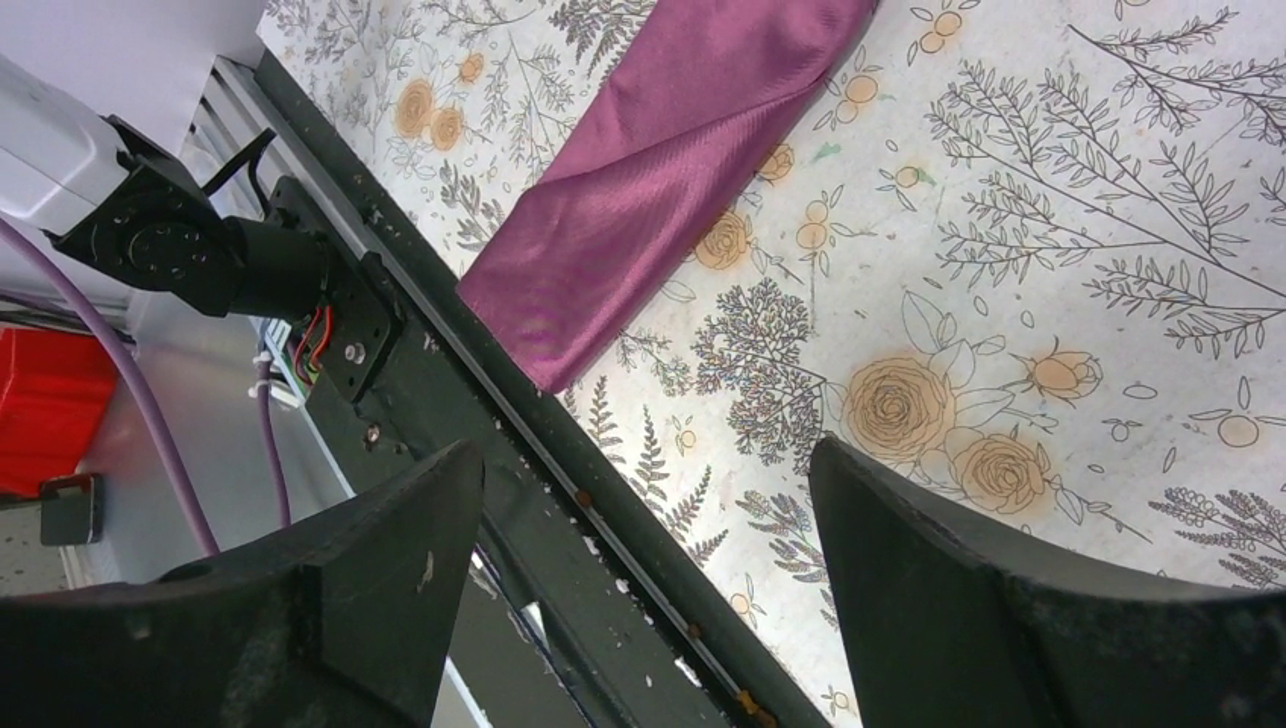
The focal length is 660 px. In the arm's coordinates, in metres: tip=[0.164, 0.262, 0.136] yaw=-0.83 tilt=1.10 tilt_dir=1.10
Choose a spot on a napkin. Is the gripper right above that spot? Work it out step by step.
Napkin: pixel (681, 135)
Where the gripper would land: (839, 448)
Error right in the image ≈ -0.054 m
Error up in the image ≈ 0.133 m
Image right, in the arm's axes = (cos(yaw), sin(yaw)) = (cos(-0.83), sin(-0.83)) = (0.675, -0.738)
Image up, in the arm's axes = (-sin(yaw), cos(yaw)) = (0.738, 0.675)
Move = error right * image right + error up * image up = -0.054 * (0.675, -0.738) + 0.133 * (0.738, 0.675) = (0.062, 0.130) m
Target = tip + move = (0.164, 0.262) + (0.062, 0.130) = (0.226, 0.392) m
Distance to move = sqrt(0.062^2 + 0.130^2) = 0.144 m
Lined up (within 0.02 m)? 0.144 >= 0.02, so no
